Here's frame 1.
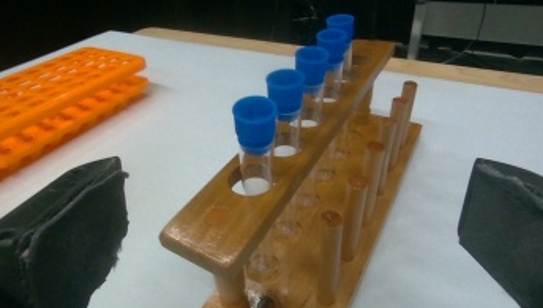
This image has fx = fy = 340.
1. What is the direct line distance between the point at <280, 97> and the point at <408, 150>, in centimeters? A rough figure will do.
17 centimeters
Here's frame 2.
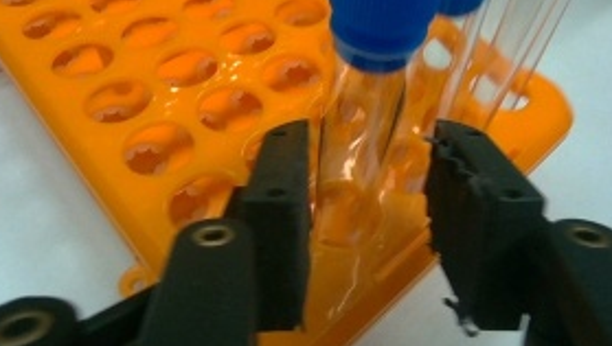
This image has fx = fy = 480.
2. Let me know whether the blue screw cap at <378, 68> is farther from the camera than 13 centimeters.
no
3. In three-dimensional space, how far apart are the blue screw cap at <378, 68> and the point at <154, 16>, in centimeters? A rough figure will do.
12 centimeters
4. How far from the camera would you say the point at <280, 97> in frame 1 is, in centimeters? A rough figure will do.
14 centimeters
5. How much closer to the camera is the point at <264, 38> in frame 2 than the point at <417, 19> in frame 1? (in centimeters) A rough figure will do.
142 centimeters
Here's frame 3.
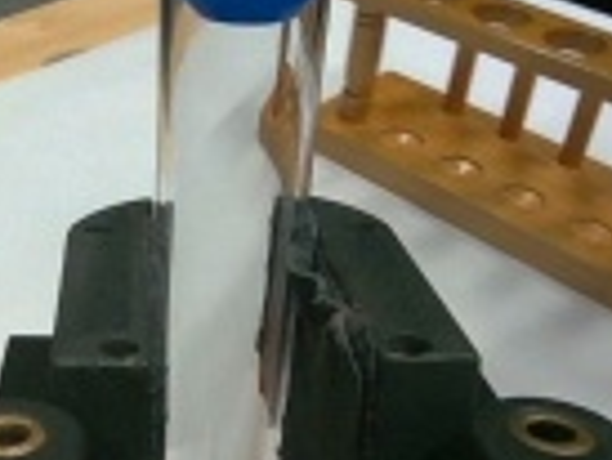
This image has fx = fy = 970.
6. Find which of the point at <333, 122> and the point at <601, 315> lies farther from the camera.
the point at <333, 122>
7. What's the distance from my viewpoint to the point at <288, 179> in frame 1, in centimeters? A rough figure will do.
16 centimeters
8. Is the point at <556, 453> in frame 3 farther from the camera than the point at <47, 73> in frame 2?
no
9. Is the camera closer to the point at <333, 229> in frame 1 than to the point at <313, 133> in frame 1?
yes
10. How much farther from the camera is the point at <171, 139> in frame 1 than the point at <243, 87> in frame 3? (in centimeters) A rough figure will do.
27 centimeters
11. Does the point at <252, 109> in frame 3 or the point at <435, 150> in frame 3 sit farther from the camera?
the point at <435, 150> in frame 3
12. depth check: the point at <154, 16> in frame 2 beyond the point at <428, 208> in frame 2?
yes
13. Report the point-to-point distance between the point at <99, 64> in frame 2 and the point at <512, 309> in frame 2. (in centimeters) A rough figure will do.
13 centimeters
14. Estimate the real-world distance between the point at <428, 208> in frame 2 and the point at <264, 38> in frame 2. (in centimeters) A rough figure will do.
9 centimeters
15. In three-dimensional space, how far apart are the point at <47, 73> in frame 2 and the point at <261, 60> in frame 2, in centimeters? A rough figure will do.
6 centimeters
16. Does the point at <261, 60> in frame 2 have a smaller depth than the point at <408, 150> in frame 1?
yes
